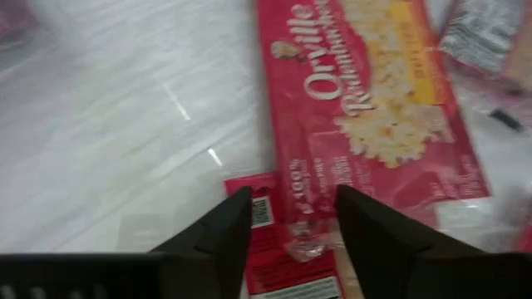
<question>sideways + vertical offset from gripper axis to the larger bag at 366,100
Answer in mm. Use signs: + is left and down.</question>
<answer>-42, -32</answer>
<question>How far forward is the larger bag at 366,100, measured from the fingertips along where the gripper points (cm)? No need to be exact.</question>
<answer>5</answer>
